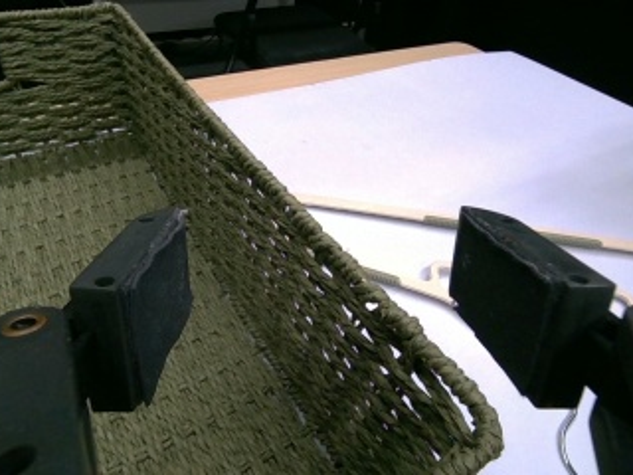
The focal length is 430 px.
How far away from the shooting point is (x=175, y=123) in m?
0.274

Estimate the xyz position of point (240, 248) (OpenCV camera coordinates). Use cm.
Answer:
(-4.3, 0.6, 24.1)

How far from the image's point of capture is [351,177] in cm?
40.5

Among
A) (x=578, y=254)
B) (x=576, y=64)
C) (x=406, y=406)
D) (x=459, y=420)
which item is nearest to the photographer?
(x=459, y=420)

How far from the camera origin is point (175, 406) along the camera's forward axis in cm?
22.5

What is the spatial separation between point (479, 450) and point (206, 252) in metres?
0.222

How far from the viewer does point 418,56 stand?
2.266ft

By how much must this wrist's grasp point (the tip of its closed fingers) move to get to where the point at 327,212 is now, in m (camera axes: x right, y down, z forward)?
(0.005, -0.023, 0.252)

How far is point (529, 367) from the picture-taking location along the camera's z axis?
0.081m

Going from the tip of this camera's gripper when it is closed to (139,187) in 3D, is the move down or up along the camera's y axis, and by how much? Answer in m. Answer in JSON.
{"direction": "up", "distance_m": 0.044}

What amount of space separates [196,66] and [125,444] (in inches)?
75.15

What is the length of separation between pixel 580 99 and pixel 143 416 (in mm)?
666

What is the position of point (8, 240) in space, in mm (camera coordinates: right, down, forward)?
(-217, 2, 290)

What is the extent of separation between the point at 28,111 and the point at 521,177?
456mm

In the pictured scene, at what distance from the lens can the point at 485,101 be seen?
1.849ft

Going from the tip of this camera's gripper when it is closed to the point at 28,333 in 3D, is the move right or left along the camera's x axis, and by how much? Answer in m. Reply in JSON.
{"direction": "left", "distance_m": 0.050}

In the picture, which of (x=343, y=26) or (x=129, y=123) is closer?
(x=129, y=123)

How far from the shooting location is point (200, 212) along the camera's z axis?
11.16 inches

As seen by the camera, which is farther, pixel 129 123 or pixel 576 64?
pixel 576 64

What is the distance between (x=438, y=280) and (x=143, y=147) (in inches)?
10.64

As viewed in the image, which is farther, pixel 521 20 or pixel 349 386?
pixel 521 20

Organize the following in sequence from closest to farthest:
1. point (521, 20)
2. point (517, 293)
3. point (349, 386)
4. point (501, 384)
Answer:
1. point (517, 293)
2. point (349, 386)
3. point (501, 384)
4. point (521, 20)

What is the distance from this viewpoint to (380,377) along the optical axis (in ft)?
0.517

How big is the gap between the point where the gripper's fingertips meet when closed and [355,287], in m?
0.050

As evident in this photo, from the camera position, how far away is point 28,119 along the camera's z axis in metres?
0.338

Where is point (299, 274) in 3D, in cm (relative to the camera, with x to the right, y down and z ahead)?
(-0.8, 1.6, 18.9)
